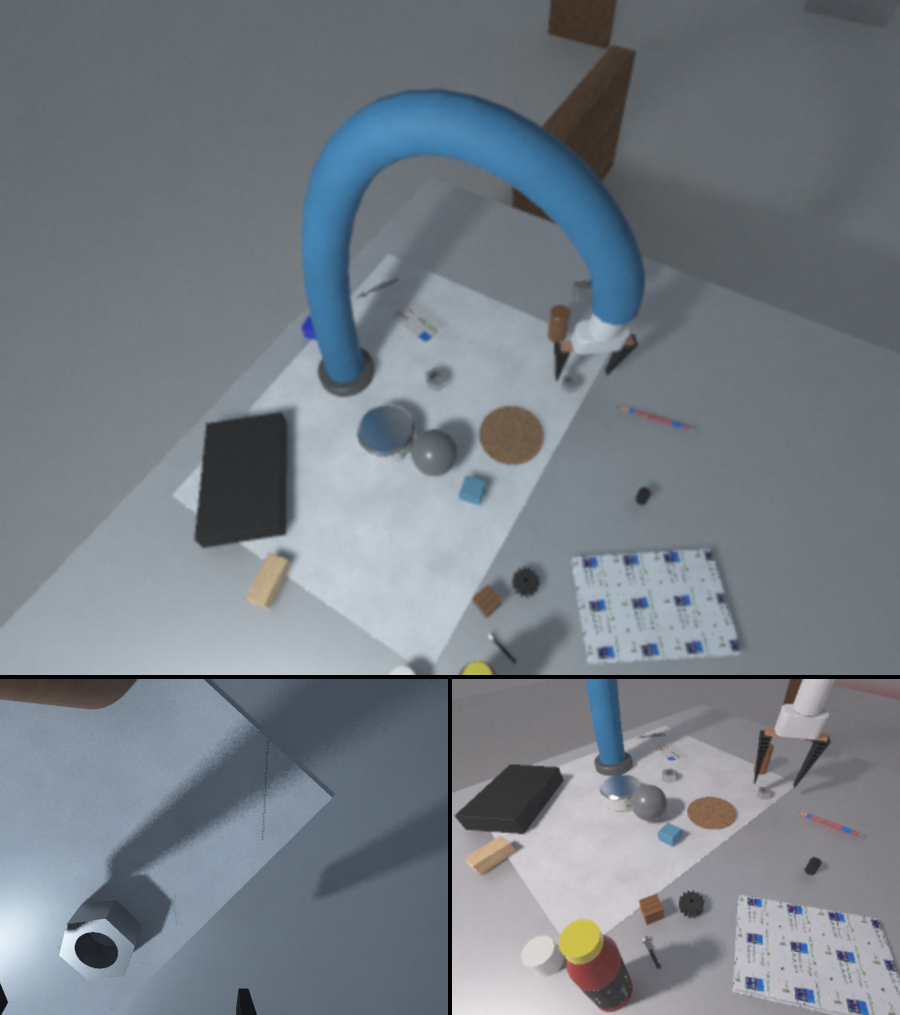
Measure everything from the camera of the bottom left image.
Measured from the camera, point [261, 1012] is 0.15 m away.
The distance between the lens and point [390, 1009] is 0.15 m.
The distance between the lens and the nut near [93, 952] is 0.13 m.
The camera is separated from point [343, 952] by 0.14 m.
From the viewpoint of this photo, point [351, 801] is 0.12 m away.
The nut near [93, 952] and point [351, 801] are 0.11 m apart.
